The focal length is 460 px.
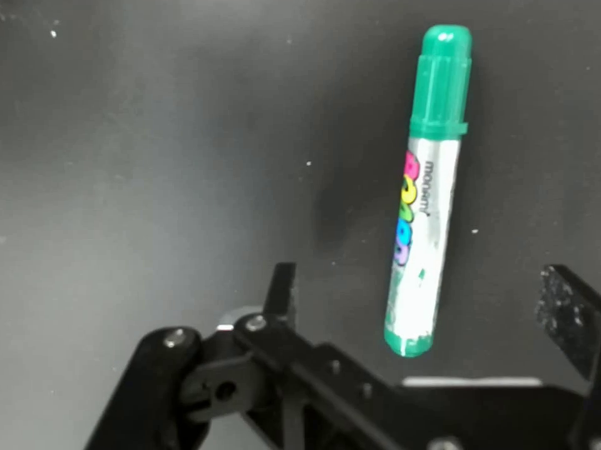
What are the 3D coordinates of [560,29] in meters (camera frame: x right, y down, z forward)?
(0.085, -0.064, 0.145)

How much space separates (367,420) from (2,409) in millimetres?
200

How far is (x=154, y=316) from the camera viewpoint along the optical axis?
0.625 feet

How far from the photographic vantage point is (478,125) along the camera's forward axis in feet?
0.517

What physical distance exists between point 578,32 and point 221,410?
15.9cm

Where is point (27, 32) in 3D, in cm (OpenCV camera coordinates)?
(-8.4, -5.9, 14.9)

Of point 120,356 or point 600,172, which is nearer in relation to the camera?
point 600,172

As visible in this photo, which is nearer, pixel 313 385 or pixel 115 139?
pixel 313 385

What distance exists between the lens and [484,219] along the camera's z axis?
0.172 meters

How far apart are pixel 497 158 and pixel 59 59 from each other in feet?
0.493

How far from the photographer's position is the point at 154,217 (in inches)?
6.82

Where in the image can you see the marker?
[430,194]

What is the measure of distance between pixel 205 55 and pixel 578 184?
0.463 ft

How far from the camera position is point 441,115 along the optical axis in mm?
139

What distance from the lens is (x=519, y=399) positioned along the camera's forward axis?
88 mm

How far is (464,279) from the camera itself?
182mm

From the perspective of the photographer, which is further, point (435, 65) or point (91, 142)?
point (91, 142)

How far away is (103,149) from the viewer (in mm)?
163
